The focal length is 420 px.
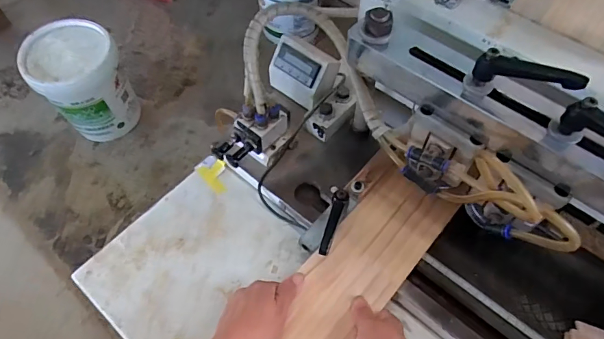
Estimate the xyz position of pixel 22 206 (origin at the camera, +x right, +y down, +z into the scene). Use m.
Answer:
(-0.961, 0.128, 1.434)

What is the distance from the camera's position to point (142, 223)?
1.847ft

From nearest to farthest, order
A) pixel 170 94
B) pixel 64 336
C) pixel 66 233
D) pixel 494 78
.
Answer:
pixel 494 78 → pixel 64 336 → pixel 66 233 → pixel 170 94

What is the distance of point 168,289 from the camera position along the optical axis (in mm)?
519

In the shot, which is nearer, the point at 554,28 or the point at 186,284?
the point at 554,28

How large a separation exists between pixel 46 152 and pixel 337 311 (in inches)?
60.39

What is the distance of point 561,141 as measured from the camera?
0.381 metres

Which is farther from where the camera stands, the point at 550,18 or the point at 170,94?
the point at 170,94

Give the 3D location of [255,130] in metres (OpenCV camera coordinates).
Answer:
(-0.060, -0.051, 0.544)

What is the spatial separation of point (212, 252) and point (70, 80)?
3.533ft

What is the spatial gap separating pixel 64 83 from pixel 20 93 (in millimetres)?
527

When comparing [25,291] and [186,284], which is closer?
[186,284]

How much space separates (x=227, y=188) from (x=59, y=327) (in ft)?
3.132

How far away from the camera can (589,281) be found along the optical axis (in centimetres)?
48.7

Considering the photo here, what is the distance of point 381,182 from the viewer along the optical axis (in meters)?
0.544

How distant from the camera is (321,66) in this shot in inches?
22.84

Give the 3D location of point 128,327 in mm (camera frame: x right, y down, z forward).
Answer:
(-206, 188, 494)

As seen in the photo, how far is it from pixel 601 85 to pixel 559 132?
3.11 inches

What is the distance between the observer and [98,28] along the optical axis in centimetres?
136.5

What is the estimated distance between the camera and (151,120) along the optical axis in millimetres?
1650

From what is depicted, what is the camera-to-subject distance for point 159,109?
1.699 m

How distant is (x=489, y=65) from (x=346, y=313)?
0.967 feet

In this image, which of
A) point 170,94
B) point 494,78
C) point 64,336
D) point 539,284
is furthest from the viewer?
point 170,94
